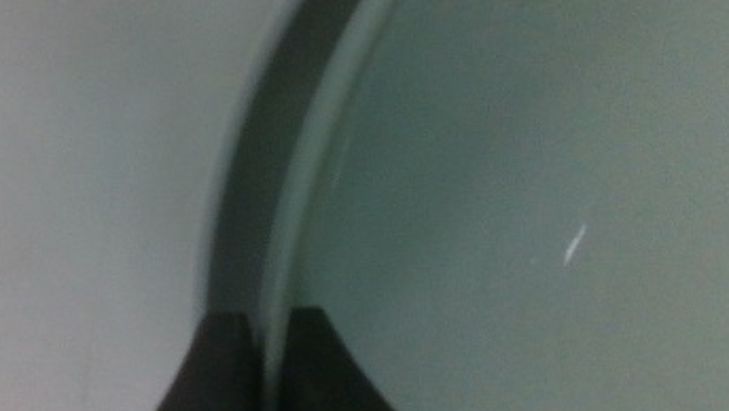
Question: How far does point (30,284) sit from point (662,231)? Use metres. Reply in plain English.
Answer: approx 0.108 meters

Question: What's the range from the camera to point (643,159)? Use metres. Reply in plain English.
Answer: The camera is 0.170 meters from point (643,159).

Question: Compute the norm of the vector from point (429,126) to point (282,172). Use metres. Reply in plain English.
Answer: About 0.027 meters.

Question: Guess how far point (662,231) is from the lens. Use metres. Reply in plain English.
Answer: 0.174 meters.

Question: does point (429,126) sit further than 0.062 meters away from the lens
(Y/N)
Answer: Y

Question: Distance of point (282,172) from the lens? Use metres. Reply in plain English.
Answer: It's about 0.163 meters away.

